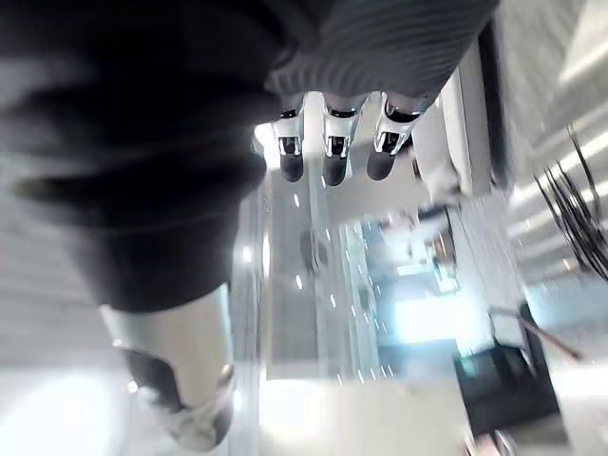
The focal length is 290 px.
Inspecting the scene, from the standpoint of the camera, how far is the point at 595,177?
10.12 inches

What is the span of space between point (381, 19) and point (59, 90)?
60 mm

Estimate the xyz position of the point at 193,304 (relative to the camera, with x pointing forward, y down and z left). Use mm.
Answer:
(65, 15, 23)

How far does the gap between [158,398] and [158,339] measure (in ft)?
0.06

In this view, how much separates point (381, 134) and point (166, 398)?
14.0 centimetres

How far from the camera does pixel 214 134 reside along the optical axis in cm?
5.2

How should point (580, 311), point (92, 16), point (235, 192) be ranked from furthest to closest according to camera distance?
1. point (580, 311)
2. point (235, 192)
3. point (92, 16)

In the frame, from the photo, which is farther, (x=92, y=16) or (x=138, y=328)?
(x=138, y=328)

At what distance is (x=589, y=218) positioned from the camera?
0.921 feet

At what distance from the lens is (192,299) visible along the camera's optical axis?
0.07 meters

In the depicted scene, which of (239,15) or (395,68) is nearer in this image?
(239,15)

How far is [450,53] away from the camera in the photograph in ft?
0.24

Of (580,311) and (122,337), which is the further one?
(580,311)

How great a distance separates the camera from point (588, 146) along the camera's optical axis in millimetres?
256

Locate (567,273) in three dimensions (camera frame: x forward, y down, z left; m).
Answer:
(0.348, 0.044, -0.326)

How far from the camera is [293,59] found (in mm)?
66

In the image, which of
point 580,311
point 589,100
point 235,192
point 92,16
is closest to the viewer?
point 92,16

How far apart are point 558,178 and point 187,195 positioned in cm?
39.9

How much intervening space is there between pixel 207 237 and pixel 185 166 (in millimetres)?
16

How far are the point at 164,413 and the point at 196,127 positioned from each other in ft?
0.23

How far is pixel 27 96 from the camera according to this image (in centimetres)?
4.2

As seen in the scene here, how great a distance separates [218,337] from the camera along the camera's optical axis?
0.07 meters

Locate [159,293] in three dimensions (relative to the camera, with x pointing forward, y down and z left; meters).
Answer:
(0.061, 0.012, 0.029)
